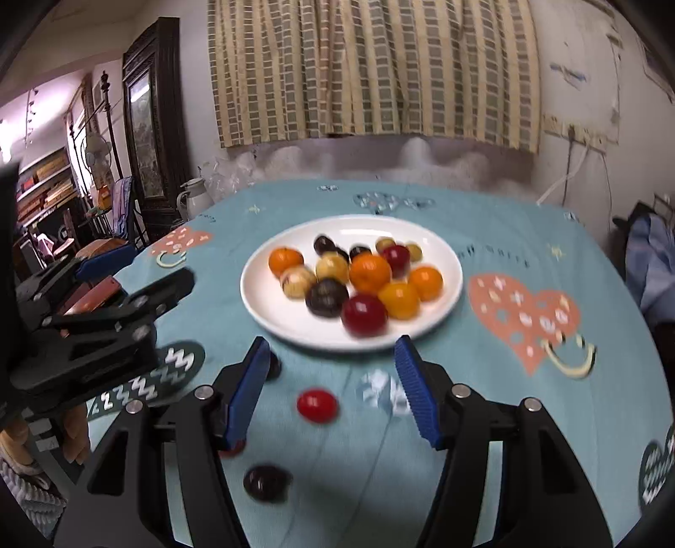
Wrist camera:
(1) Which is farther out, the dark plum at x=265, y=482 or the teal tablecloth at x=497, y=370?
Options: the teal tablecloth | the dark plum
Solution: the teal tablecloth
(2) Please identify which of the white plate at x=269, y=307 and the point at x=259, y=348 is nearest the camera.
Options: the white plate at x=269, y=307 | the point at x=259, y=348
Solution: the point at x=259, y=348
(3) Need the closer of the point at x=210, y=279 and the red fruit at x=317, y=404 to the camera.
Options: the point at x=210, y=279 | the red fruit at x=317, y=404
Solution: the red fruit at x=317, y=404
(4) How far is the point at x=360, y=414 from where the picture was taken?
Options: 7 in | 13 in | 4 in
Solution: 7 in
(5) The point at x=119, y=303 — depth?
Options: 6 in | 12 in
Solution: 12 in
